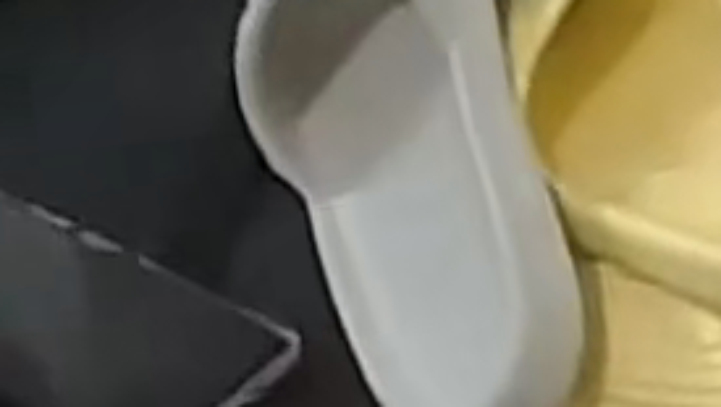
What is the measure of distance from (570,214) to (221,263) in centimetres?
14.1

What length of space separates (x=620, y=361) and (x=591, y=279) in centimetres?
2.8

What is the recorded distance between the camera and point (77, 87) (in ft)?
2.29

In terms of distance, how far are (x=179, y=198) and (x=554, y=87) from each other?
0.503 ft

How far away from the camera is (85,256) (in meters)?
0.58

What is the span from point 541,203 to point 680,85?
3.42 inches

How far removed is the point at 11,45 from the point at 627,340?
0.32m

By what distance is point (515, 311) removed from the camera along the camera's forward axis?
50.7cm

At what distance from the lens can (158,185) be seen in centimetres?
64.9

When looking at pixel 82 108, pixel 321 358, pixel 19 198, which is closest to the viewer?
pixel 321 358

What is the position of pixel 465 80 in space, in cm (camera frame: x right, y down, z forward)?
(3.4, -4.0, 54.1)

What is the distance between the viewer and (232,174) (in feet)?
2.16

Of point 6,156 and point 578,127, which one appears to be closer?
point 578,127

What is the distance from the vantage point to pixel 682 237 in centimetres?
50.4

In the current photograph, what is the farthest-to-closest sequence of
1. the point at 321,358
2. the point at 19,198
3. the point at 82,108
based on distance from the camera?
the point at 82,108, the point at 19,198, the point at 321,358

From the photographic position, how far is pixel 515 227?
1.680ft

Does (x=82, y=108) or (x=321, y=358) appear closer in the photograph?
(x=321, y=358)

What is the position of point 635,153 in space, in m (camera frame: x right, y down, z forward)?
(0.094, -0.017, 0.579)

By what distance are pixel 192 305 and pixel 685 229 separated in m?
0.17

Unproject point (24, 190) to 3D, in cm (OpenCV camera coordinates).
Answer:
(-12.8, -0.5, 63.2)

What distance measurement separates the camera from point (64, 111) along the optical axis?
68.3 centimetres

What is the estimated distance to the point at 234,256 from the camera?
0.62m

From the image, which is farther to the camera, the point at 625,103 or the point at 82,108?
the point at 82,108
